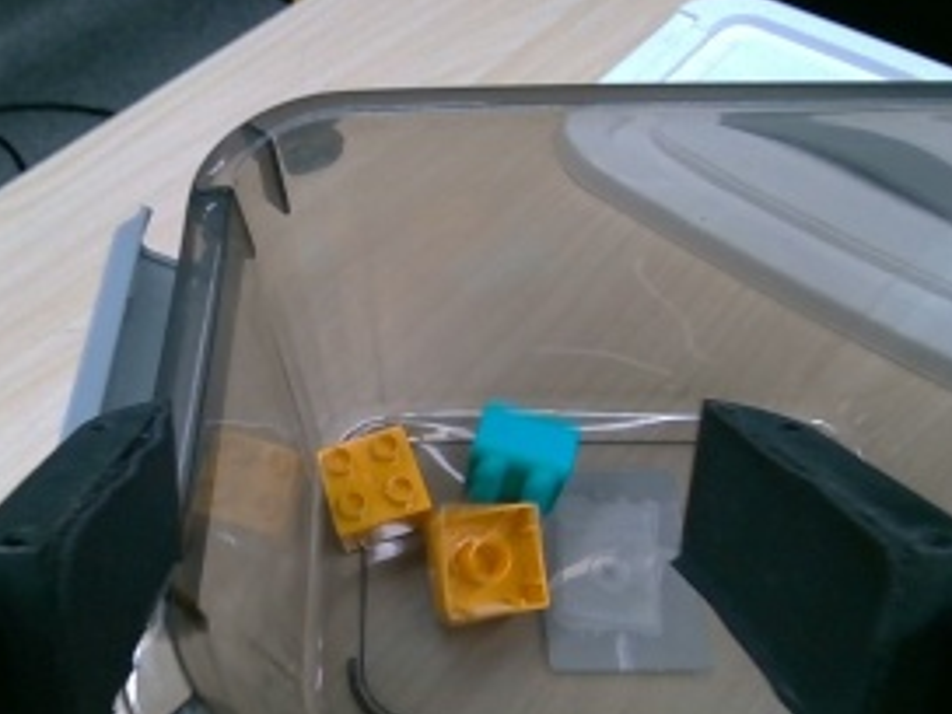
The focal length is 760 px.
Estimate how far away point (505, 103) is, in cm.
18.8
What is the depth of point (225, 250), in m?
0.17
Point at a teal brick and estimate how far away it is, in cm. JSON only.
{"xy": [523, 456], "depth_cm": 23.1}
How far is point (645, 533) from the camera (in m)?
0.26
